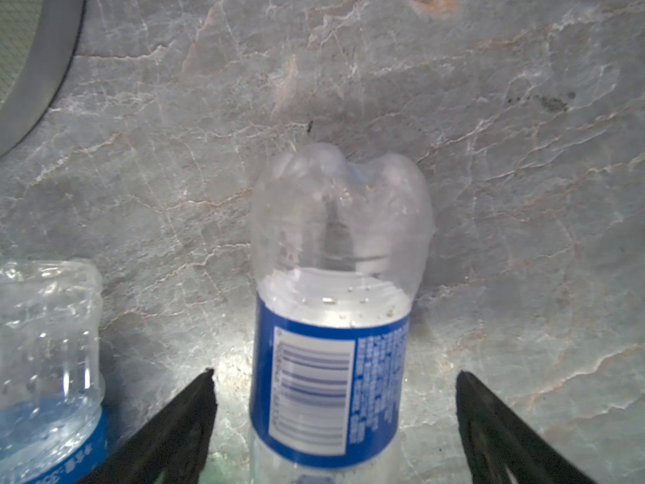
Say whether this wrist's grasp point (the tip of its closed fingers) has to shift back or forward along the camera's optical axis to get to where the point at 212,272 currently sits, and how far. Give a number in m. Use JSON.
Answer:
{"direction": "forward", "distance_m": 0.049}

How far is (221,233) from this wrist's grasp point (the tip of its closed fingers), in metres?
0.089

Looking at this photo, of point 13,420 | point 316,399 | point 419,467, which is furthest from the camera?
point 419,467

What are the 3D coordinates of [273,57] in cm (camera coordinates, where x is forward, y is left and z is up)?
(12.8, 2.3, 8.2)

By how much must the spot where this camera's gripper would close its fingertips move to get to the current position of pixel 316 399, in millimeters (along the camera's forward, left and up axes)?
(-16, 5, 5)

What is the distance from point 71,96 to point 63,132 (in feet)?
0.059

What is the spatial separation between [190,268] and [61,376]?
62mm

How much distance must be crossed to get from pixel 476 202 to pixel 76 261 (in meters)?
0.209

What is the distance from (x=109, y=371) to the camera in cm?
16.1

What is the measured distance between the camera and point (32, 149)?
0.497 feet

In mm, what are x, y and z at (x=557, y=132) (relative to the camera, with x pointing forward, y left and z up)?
(115, -105, 46)

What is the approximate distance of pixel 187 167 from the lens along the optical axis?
0.460 ft

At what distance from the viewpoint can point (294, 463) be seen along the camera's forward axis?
0.084 meters

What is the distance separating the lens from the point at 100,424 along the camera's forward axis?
14.6cm

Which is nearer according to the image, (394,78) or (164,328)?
(394,78)

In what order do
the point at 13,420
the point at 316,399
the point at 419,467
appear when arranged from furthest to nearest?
the point at 419,467 > the point at 13,420 > the point at 316,399

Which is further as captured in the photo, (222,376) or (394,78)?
(222,376)

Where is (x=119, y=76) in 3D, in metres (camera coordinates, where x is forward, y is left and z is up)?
(0.140, 0.102, 0.079)

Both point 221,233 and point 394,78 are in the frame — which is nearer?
point 394,78

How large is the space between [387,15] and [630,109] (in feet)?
0.369

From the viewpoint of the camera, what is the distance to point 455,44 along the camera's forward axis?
0.116m

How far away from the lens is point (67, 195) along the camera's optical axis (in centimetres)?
15.2

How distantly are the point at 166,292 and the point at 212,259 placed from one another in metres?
0.032

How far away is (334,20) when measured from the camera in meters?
0.122

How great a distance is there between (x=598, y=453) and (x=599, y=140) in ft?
0.457

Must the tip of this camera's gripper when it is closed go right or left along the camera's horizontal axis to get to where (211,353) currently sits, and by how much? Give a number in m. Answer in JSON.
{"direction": "left", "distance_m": 0.063}

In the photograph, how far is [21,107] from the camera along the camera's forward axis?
0.453 feet
